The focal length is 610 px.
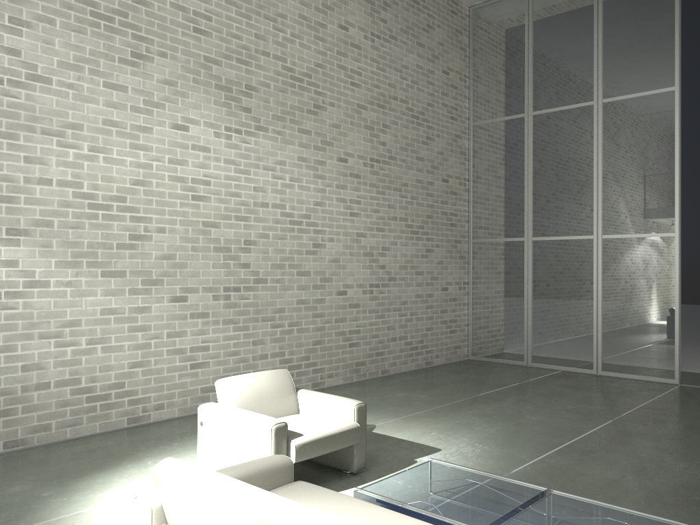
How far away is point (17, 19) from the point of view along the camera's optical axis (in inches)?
198

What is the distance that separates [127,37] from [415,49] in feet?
15.6

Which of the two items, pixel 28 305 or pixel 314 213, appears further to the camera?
pixel 314 213

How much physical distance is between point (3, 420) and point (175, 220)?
234 centimetres

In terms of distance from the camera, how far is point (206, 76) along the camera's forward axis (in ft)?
21.0

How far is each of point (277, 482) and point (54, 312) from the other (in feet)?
10.4

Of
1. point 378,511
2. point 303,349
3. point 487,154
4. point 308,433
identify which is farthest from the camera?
point 487,154

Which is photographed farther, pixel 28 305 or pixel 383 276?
pixel 383 276

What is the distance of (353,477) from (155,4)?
4.81 meters

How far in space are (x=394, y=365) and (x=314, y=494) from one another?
5890 mm

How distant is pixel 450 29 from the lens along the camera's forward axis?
390 inches

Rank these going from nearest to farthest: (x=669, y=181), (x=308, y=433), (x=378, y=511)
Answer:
(x=378, y=511), (x=308, y=433), (x=669, y=181)

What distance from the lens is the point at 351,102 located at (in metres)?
8.11

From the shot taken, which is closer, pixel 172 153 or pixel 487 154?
pixel 172 153

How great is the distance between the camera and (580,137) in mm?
9038

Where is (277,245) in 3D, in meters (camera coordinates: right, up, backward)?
(-0.86, 0.21, -7.14)

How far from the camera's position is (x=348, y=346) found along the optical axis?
8.06 meters

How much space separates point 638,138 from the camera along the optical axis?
848 centimetres

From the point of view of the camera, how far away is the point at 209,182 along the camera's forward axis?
21.1 ft

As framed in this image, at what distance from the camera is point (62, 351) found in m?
5.30

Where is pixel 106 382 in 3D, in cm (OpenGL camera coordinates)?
(-224, -111, -560)

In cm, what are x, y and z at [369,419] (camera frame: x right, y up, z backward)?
(20, -159, -615)

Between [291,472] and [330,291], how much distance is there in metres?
4.70
